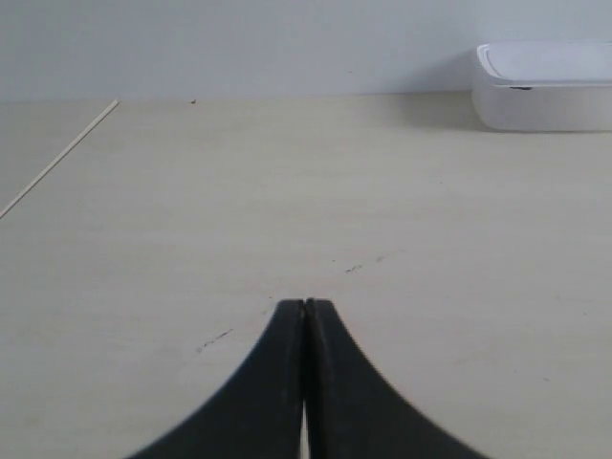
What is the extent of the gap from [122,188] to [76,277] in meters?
0.134

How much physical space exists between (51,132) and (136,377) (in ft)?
1.469

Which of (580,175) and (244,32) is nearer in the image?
(580,175)

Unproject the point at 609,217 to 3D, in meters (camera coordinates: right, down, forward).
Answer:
(0.261, 0.008, 0.406)

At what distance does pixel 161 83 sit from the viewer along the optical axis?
68.1cm

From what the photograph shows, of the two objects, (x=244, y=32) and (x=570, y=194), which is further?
(x=244, y=32)

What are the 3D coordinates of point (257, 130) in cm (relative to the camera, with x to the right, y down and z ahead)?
(-5.9, -9.8, 59.5)

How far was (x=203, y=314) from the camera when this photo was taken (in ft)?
1.151

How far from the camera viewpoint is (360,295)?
0.355 metres

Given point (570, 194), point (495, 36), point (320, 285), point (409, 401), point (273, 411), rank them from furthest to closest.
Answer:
point (495, 36), point (570, 194), point (320, 285), point (409, 401), point (273, 411)

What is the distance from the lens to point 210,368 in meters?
0.312

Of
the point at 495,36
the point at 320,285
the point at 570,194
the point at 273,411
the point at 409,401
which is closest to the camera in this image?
the point at 273,411

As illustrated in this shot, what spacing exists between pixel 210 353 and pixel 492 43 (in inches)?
20.23

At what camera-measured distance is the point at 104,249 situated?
1.385 ft

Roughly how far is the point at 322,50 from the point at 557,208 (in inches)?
14.08

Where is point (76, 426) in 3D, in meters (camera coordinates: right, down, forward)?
(-0.137, 0.131, 0.286)

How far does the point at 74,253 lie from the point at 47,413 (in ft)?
0.523

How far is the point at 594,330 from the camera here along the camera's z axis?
1.029 feet

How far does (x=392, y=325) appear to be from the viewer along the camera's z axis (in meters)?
0.329

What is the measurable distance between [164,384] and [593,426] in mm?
253

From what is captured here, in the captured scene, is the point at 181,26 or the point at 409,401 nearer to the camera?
the point at 409,401

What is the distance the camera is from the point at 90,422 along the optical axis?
0.945 ft

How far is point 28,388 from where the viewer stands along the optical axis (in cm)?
31.0
